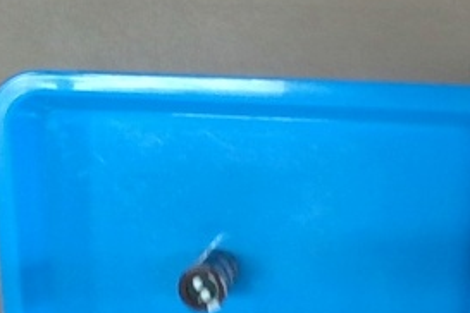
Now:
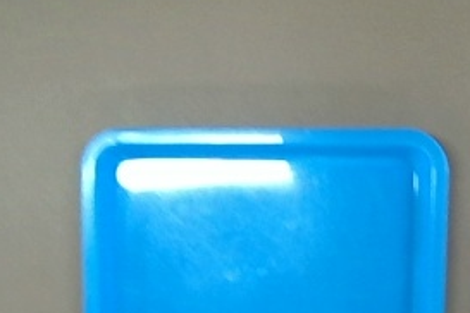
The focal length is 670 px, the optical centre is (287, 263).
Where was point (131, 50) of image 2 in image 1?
out of view
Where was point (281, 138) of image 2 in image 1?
[295, 92]
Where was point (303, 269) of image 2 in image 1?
[318, 278]
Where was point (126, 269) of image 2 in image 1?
[65, 266]
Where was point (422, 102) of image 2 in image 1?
out of view
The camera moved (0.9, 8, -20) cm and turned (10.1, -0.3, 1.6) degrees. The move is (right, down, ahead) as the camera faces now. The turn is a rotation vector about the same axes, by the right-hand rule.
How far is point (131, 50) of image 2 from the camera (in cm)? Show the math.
Match in image 1: out of view, so can't triangulate
Estimated depth ≈ 62.3 cm
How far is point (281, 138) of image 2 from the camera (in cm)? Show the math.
Match in image 1: (295, 92)
Lens distortion: small
Corrected for the turn = (295, 92) rotated by (-10.1, 0.3, -1.6) degrees = (295, 213)
Parallax in y = 213 - 138 = 75 px
Pixels from centre = 213 - 263 = -50 px
Depth = (focal length · move down - pixels from centre · move ahead) / parallax = (670 · 8 - (-50) · (-20)) / 75 = (5360 - 1000) / 75 = 4360 / 75 = 58.1 cm
